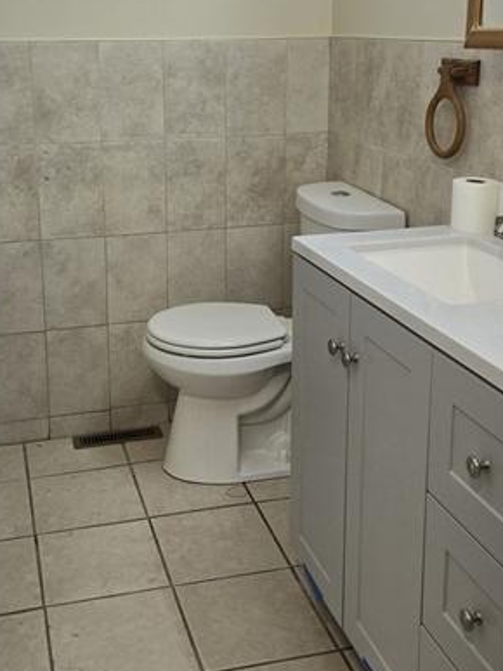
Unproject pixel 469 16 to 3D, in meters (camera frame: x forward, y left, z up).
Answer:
(1.96, -0.51, 0.75)

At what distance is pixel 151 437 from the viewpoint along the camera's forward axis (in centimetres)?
296

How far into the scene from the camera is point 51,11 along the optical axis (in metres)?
2.48

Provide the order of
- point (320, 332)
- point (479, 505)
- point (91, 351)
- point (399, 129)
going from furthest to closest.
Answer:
point (91, 351) → point (399, 129) → point (320, 332) → point (479, 505)

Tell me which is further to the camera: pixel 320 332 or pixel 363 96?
pixel 363 96

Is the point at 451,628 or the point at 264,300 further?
the point at 264,300

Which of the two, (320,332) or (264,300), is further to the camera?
(264,300)

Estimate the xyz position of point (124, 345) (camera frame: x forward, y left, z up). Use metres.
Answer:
(2.91, 0.44, -0.03)

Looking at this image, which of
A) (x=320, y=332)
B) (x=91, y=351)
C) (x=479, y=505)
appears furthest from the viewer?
(x=91, y=351)

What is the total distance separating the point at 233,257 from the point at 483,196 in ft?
3.71

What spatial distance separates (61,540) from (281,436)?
77cm

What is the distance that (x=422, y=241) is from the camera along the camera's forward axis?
1975mm

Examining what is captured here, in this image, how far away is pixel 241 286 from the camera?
2.98 meters

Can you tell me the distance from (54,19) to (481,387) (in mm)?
1832

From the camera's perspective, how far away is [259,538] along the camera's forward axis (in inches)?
95.1

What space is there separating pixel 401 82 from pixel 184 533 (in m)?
1.40

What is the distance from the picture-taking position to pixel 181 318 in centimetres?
264

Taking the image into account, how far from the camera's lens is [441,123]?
7.24 feet

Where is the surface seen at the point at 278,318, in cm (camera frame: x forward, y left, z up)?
(273, -8, 6)

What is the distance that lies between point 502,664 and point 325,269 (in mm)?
810

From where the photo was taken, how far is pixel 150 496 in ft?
8.58

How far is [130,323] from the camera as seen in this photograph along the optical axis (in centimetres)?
289

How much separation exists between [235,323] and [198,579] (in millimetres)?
753
